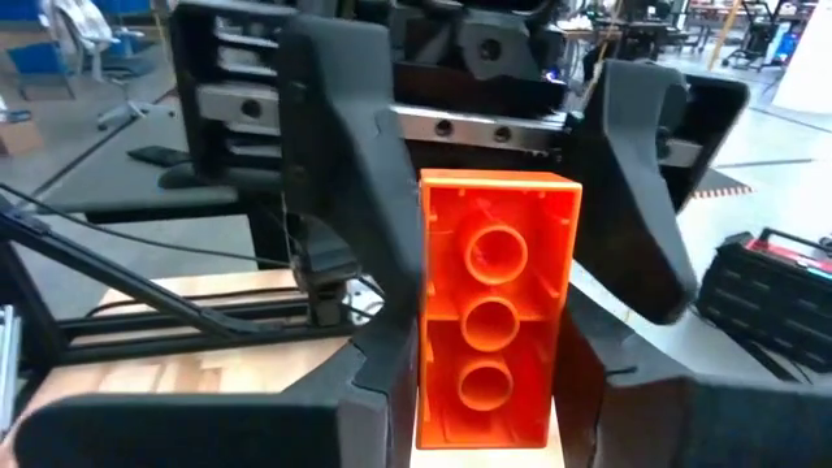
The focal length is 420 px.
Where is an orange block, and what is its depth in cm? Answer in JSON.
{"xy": [501, 213], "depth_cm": 8.8}
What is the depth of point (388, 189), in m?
0.088
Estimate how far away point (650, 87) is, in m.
0.123
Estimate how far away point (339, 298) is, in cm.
60.5
